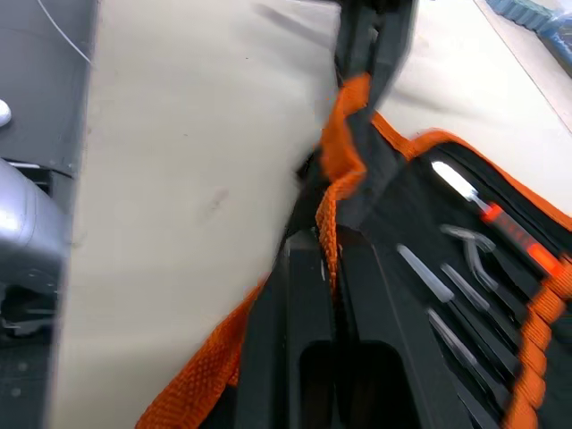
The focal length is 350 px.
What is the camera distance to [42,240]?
1.067 ft

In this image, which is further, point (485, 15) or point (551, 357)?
point (485, 15)

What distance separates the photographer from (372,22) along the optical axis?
0.527 feet

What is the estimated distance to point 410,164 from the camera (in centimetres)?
18.1

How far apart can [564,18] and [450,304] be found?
1.576 feet

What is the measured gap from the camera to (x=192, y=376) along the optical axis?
86 mm

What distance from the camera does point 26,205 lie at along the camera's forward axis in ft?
1.024

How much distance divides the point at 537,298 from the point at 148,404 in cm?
17.3

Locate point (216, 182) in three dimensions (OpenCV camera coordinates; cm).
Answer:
(-2.6, -1.0, 12.8)

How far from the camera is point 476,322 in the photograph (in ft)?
0.483

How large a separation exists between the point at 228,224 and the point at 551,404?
14.8cm

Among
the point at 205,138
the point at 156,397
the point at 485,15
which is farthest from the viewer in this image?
the point at 485,15

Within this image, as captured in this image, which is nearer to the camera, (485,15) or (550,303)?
(550,303)

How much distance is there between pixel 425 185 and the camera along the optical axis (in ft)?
0.594

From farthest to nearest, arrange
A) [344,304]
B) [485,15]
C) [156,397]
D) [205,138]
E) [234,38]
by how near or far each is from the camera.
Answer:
[485,15] > [234,38] > [205,138] > [156,397] > [344,304]

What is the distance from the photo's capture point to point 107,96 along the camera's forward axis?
13.0cm

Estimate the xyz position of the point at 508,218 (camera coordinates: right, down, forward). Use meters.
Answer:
(0.119, 0.004, 0.184)

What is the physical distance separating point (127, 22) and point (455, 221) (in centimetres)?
18.2

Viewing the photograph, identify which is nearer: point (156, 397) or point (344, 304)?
point (344, 304)

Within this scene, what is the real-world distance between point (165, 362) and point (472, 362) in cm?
11.6

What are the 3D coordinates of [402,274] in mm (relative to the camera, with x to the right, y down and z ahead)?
(48, 27, 145)

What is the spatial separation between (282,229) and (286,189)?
0.017 m

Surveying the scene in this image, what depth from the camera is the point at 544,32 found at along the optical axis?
439 mm
